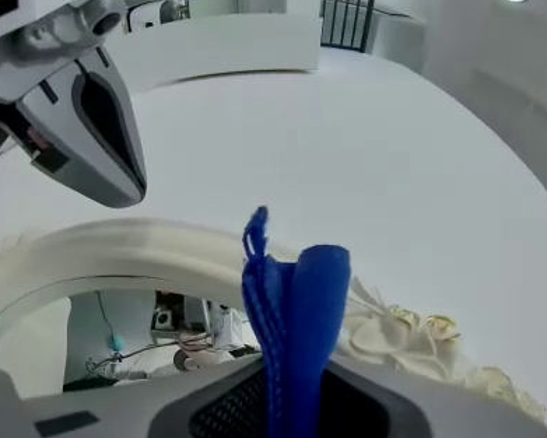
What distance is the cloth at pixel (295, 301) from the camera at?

8.6cm

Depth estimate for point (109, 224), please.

18.4cm

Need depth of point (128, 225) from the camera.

18.1cm

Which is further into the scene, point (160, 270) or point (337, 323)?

point (160, 270)

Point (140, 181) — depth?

14.0cm

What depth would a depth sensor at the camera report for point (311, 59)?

81.3cm

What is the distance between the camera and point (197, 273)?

15.1cm

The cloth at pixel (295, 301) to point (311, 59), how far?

104.3cm

